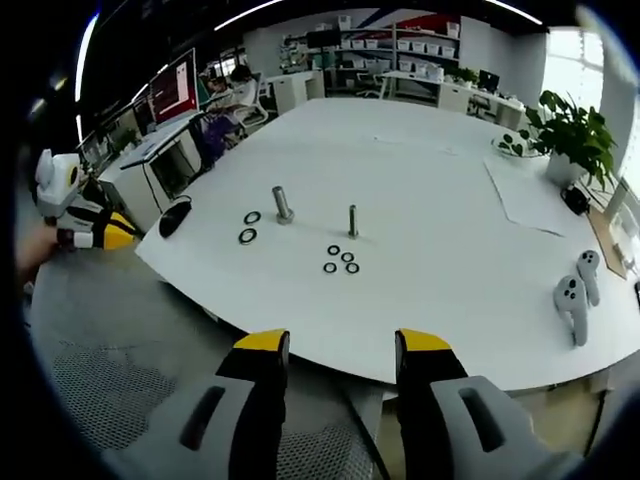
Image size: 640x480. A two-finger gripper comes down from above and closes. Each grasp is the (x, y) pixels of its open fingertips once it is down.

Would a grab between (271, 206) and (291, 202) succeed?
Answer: Yes

